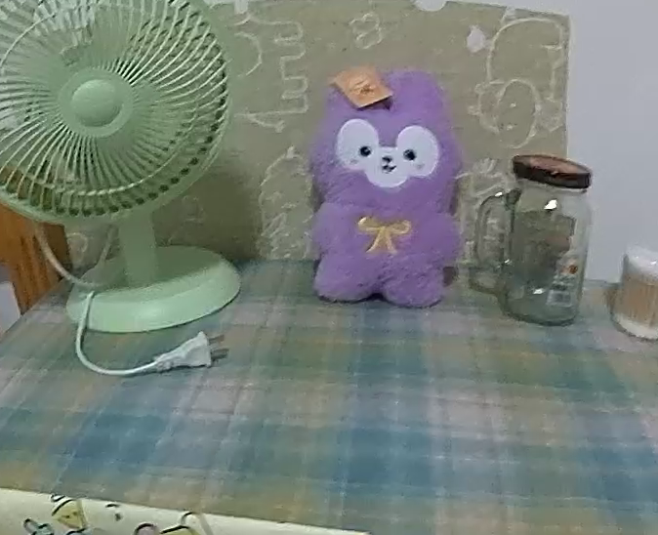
Would you say the surface at (517, 367) lies more than 80 cm from where the camera is? Return a boolean.
False
Find the distance between the surface at (436, 315) and the camera.
Around 52.9 cm
For my depth test, please say which of the surface at (478, 491) and the surface at (401, 37) is the farther object.
The surface at (401, 37)
Compared to the surface at (113, 86), how much farther from the lens is the surface at (604, 213)?
Around 20.4 cm
Between the surface at (436, 315) and the surface at (113, 86), how far is it?
Around 32.2 cm
